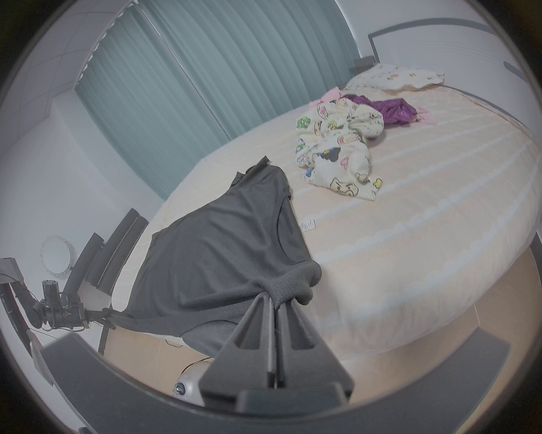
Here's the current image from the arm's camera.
Pixel (x=389, y=276) appears at a camera distance of 12.9 centimeters.
Pixel (x=399, y=184) appears at a camera distance of 19.4 centimeters.
In this photo, of pixel (x=325, y=256) and pixel (x=187, y=185), the more distant one is pixel (x=187, y=185).
The distance between the lens and pixel (x=180, y=170) is 185.2 centimeters.
From the lens, pixel (x=144, y=248) is about 54.8 centimeters away.
The camera is separated from pixel (x=267, y=174) by 38.3 centimeters.
